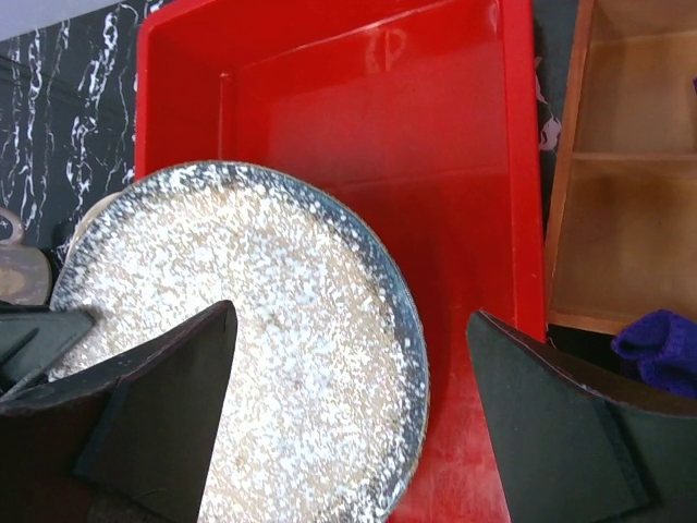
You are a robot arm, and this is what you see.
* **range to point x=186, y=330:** 11.8 cm
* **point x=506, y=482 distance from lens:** 11.2 cm
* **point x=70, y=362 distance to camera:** 31.0 cm
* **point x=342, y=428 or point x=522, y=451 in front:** point x=522, y=451
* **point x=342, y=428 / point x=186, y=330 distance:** 17.0 cm
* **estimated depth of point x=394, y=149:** 31.3 cm
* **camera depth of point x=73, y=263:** 30.0 cm
